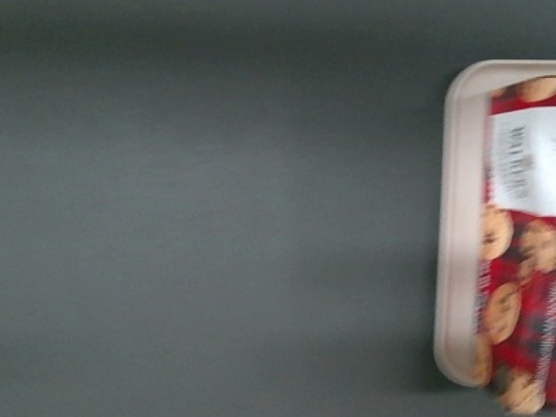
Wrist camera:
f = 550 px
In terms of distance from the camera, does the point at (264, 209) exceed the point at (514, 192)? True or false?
True
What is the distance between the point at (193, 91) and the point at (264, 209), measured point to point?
Between the point at (193, 91) and the point at (264, 209), the distance is 111 mm.
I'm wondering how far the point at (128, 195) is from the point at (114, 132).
Measured point to point, the point at (114, 132) and the point at (128, 195) are 52 mm apart.
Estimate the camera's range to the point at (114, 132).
The distance from the camera to the point at (114, 132) is 467 mm.
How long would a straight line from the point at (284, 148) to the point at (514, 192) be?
The distance of the point at (284, 148) from the point at (514, 192) is about 180 mm.
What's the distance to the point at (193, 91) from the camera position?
The point at (193, 91) appears at a camera distance of 460 mm.
